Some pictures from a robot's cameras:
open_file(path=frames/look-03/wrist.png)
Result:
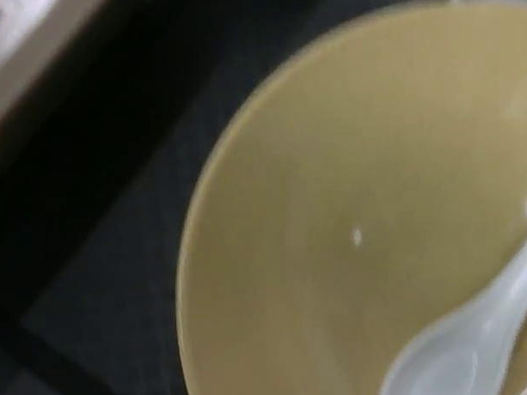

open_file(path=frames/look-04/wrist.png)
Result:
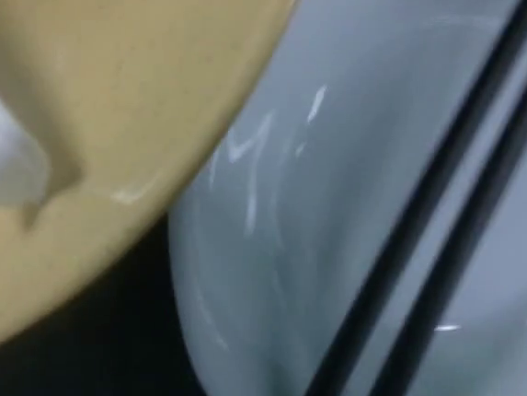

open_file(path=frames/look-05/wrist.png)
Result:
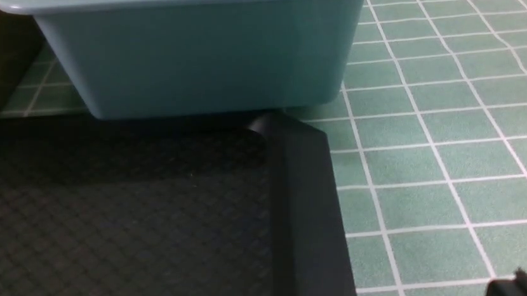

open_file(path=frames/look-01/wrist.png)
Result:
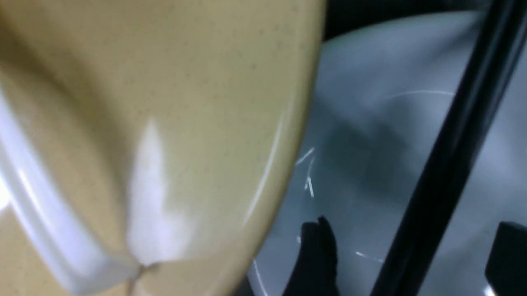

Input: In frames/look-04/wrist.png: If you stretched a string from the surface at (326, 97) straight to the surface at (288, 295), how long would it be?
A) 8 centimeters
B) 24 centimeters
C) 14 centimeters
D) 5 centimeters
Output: D
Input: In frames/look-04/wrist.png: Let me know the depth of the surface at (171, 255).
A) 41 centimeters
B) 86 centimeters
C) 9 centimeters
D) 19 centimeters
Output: D
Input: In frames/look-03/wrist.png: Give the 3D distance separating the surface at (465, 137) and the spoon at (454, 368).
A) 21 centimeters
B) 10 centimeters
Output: B
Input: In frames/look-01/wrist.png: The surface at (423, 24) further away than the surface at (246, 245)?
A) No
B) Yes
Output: B
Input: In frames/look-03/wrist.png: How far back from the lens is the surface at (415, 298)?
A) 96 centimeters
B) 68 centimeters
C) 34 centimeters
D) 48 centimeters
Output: C
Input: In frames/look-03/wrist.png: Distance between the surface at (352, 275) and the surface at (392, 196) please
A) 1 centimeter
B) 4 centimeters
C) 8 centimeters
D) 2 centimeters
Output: B
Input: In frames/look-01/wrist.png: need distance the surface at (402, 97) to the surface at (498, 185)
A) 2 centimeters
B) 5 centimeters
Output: B
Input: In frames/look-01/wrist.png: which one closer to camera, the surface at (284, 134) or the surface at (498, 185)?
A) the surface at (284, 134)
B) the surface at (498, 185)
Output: A
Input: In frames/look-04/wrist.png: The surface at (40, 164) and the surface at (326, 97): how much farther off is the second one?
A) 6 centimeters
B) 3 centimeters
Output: A
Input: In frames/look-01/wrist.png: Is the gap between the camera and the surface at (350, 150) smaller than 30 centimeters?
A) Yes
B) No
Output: A
